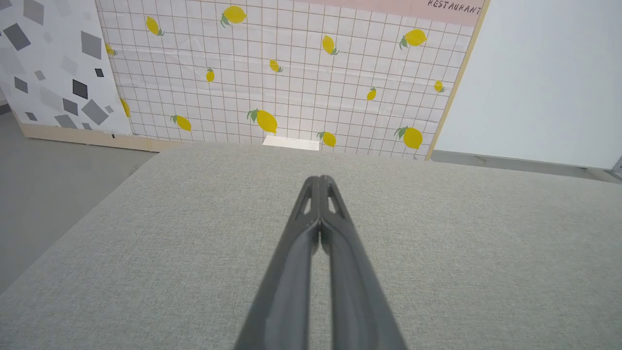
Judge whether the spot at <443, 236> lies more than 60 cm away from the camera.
Nope.
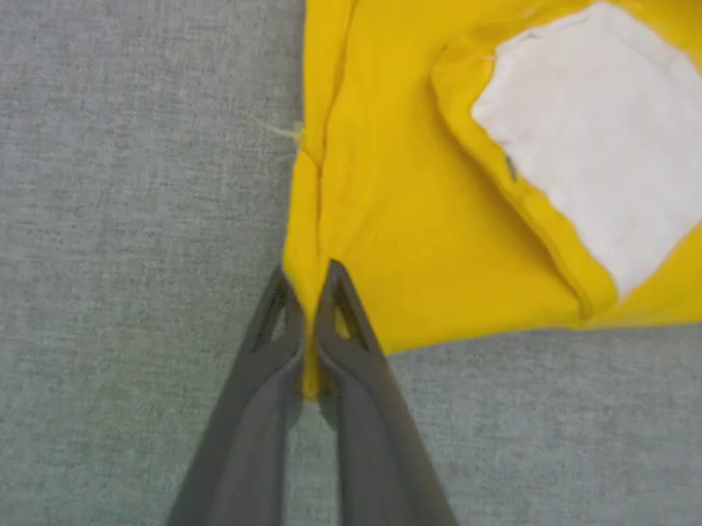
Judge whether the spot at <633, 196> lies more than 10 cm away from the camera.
Yep.
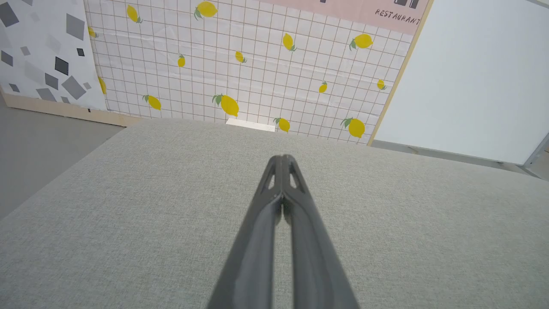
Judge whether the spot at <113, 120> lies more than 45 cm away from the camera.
Yep.
